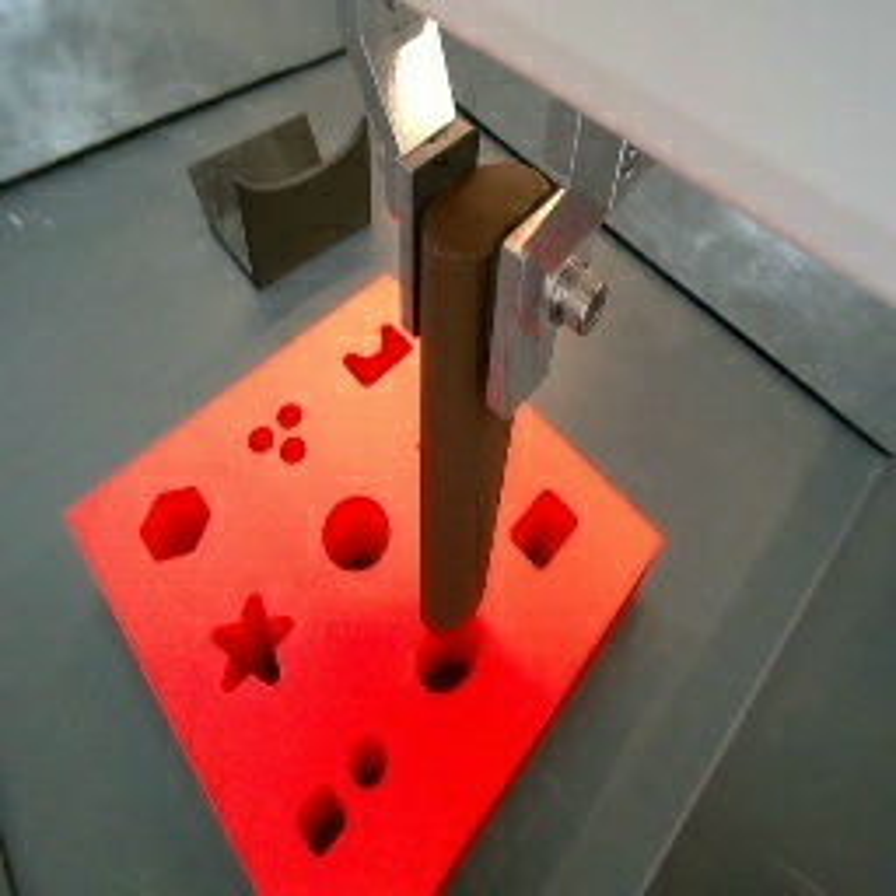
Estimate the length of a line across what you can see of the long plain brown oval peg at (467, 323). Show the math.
Physical size ≈ 14.0 cm
Endpoints: (422, 615), (492, 165)
Apparent size = √((492 − 422)² + (615 − 165)²) = 455 px
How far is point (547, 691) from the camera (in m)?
0.254
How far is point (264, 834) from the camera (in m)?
0.220
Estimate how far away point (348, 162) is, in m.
0.446
